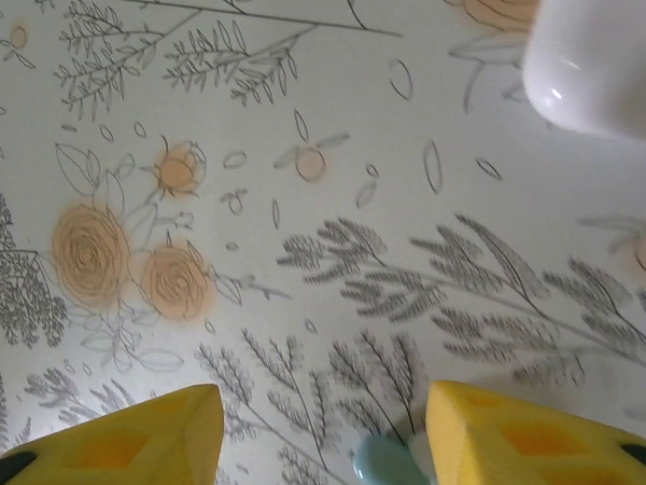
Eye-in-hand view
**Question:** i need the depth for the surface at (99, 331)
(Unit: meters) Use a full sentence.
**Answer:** The surface at (99, 331) is at a depth of 0.163 meters.

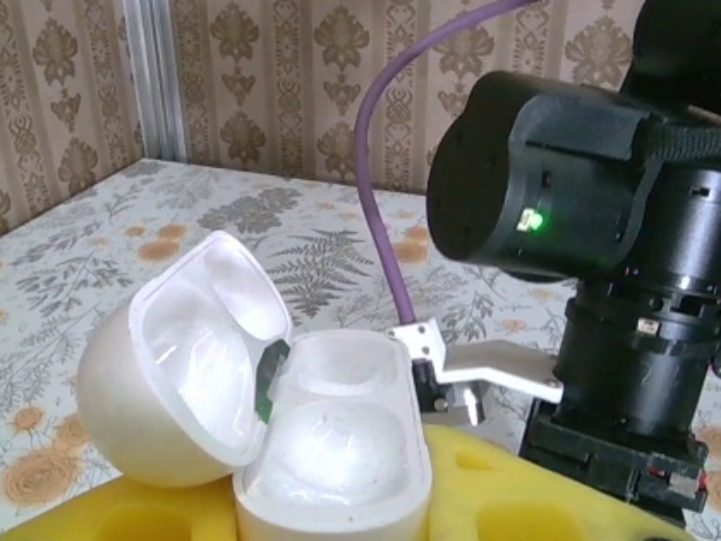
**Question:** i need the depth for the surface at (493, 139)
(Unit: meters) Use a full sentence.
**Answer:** The surface at (493, 139) is at a depth of 0.231 meters.

